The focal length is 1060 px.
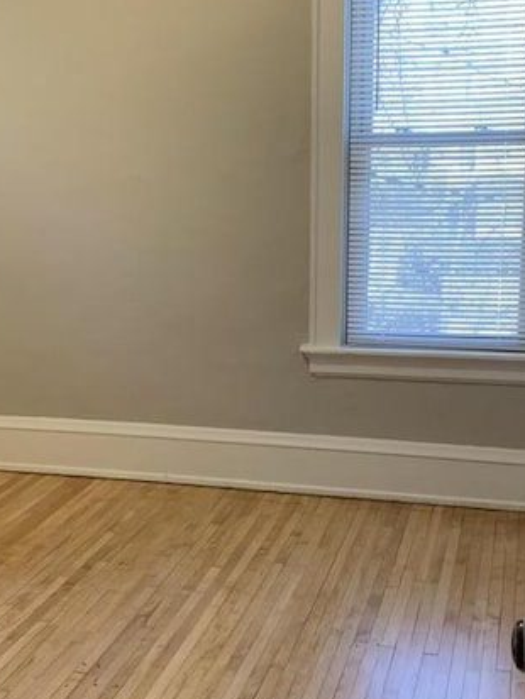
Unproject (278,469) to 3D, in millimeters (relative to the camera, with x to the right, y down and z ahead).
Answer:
(66, 508, 4442)

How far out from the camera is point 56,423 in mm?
4663

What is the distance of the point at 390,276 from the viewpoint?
4.24m

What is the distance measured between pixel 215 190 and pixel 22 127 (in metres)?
0.89

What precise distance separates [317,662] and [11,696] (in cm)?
86

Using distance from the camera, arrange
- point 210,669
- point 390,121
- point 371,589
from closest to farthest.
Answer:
point 210,669, point 371,589, point 390,121

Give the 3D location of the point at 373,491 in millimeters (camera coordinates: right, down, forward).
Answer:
(453, 587, 4359)

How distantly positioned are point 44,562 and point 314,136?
1.92 m

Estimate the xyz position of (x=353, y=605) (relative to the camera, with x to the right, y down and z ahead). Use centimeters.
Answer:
(29, 82, 336)

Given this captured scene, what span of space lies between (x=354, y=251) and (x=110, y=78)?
1.22m

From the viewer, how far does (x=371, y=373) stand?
4.27 meters

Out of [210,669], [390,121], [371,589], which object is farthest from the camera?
[390,121]

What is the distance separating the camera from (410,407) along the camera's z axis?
428 cm

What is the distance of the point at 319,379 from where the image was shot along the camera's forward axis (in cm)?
435

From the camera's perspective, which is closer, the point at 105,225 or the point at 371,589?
the point at 371,589

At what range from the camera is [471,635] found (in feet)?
10.4

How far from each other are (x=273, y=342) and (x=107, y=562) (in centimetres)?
119

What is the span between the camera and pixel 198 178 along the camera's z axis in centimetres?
430

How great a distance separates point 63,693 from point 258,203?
2186 millimetres

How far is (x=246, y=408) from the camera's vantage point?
14.6 ft

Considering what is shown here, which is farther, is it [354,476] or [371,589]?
[354,476]

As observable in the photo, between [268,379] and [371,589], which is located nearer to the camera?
[371,589]

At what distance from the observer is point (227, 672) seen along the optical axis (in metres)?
2.90
